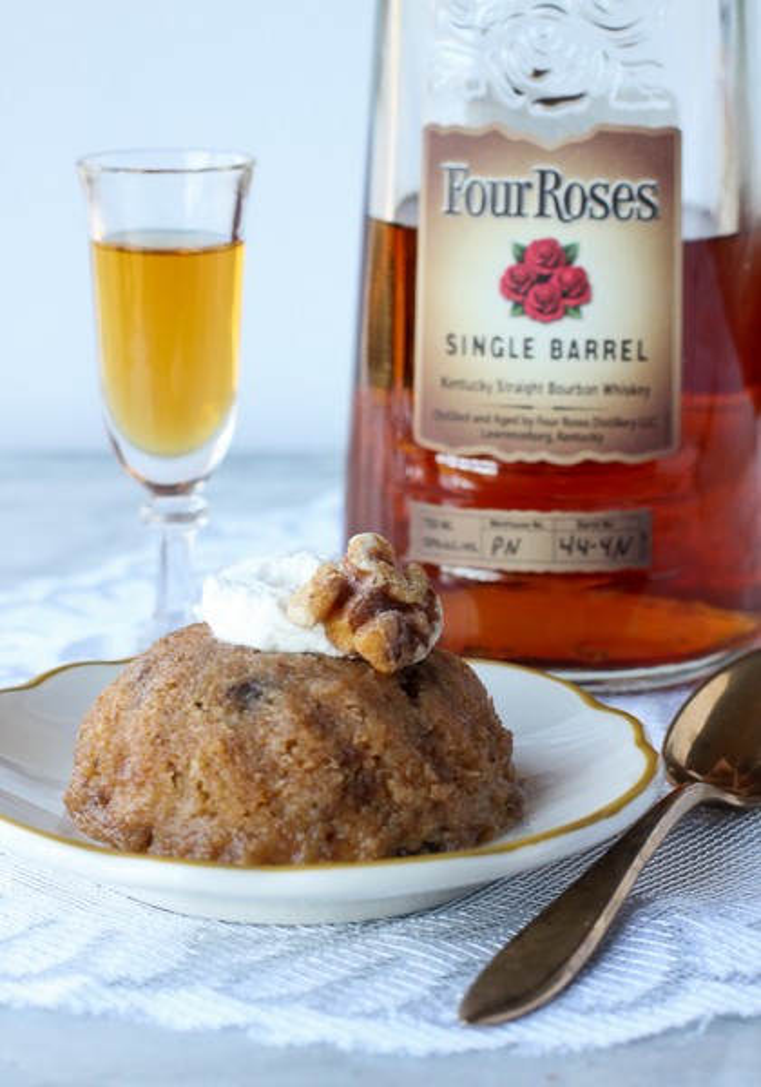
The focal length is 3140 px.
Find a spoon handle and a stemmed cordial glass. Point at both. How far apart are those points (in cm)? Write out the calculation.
Spoon handle: pixel (573, 921), depth: about 53.3 cm
Stemmed cordial glass: pixel (169, 336), depth: about 71.6 cm
Gap in the image plane: about 13.8 cm
Depth gap = 71.6 - 53.3 = 18.3 cm
Total distance = sqrt(gap in the image plane^2 + depth gap^2) = sqrt(13.8^2 + 18.3^2) = 22.9 cm
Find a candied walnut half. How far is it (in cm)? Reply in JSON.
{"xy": [372, 606], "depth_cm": 56.3}
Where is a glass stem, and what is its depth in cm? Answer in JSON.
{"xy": [176, 558], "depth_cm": 74.6}
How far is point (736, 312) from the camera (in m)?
0.70
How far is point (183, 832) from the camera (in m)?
0.55
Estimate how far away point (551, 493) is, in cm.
70.3
